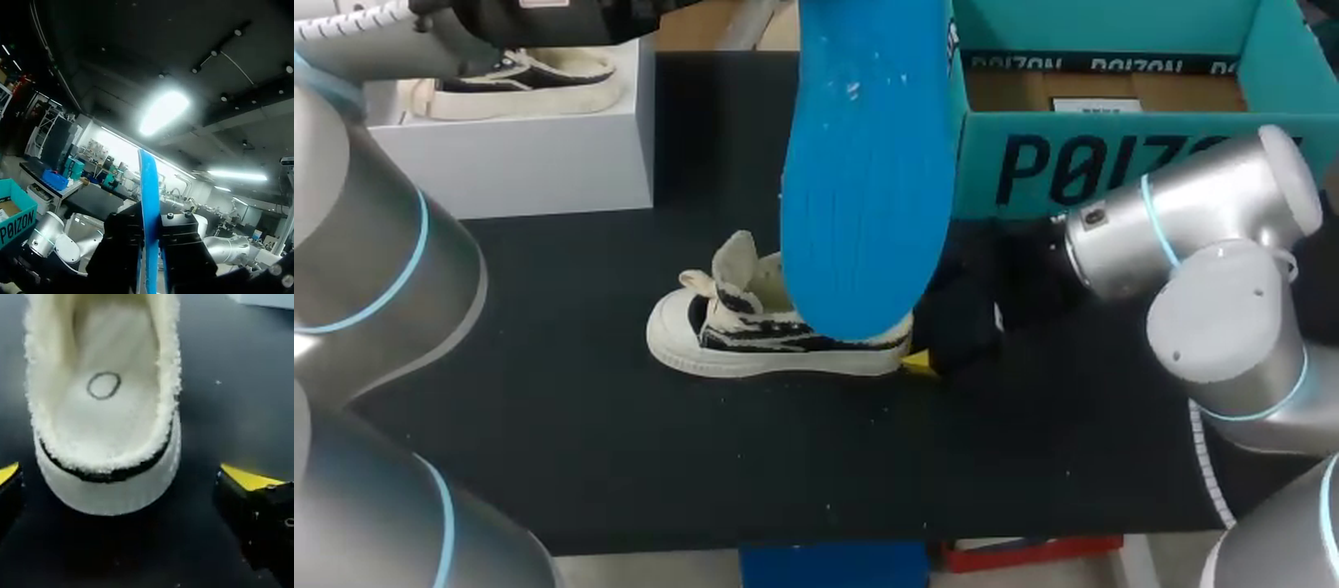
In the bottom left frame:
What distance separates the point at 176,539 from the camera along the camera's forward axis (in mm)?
123

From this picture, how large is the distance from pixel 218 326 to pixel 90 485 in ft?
0.81

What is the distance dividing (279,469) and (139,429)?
3.69 inches

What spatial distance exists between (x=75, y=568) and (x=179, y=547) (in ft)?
0.16

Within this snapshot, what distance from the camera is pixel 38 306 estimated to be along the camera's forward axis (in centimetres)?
11.4

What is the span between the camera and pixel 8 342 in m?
0.22

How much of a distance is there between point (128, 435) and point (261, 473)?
8.5 centimetres

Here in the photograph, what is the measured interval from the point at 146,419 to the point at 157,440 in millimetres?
57

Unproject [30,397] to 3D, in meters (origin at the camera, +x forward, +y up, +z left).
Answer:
(0.105, 0.018, 0.051)

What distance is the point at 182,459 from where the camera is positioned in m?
0.15

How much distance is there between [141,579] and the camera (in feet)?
0.35

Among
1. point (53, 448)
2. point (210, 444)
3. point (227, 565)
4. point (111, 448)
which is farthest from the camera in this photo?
point (210, 444)

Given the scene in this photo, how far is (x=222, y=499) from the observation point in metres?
0.11

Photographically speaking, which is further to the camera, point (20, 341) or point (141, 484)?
point (20, 341)

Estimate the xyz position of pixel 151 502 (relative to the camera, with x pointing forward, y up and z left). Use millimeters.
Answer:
(135, -33, -3)

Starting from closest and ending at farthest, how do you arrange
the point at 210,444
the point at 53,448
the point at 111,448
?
the point at 53,448
the point at 111,448
the point at 210,444

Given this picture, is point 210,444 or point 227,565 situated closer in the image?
point 227,565

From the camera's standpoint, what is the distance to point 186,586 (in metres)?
0.11

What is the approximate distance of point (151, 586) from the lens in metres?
0.11

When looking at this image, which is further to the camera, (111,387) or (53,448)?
(111,387)

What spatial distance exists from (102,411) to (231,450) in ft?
0.28

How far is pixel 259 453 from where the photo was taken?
0.520 feet

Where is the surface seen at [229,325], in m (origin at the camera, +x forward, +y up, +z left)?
(0.275, 0.132, -0.101)
